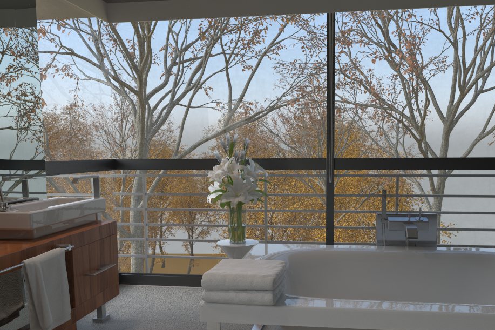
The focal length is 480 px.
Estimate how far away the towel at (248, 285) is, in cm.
212.5
